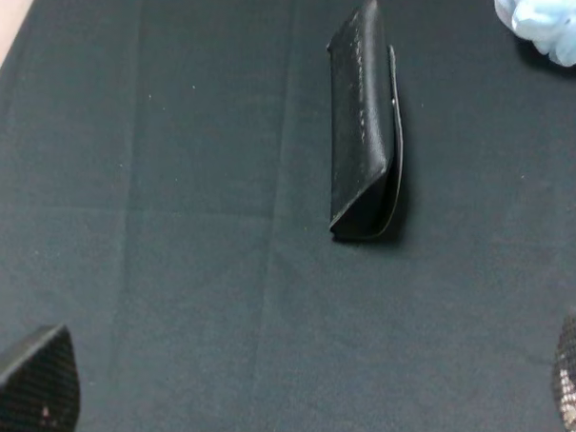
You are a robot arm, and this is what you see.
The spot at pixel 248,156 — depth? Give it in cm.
Approximately 42.9 centimetres.
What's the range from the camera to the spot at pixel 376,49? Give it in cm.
Maybe 40.7 centimetres.
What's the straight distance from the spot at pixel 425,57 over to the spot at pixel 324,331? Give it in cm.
26.0 centimetres
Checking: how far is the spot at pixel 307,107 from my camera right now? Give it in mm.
It's about 457 millimetres away.
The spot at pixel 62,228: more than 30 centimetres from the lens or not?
Yes.
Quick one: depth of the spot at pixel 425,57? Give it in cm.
Roughly 49.2 centimetres.
